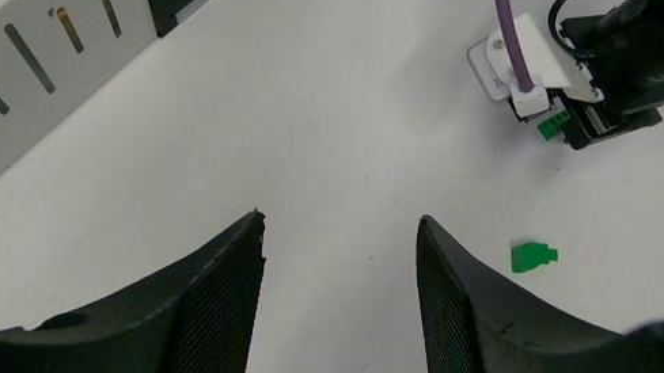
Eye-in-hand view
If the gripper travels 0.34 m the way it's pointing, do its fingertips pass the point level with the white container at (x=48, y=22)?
Yes.
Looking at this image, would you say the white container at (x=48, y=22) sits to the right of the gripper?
No.
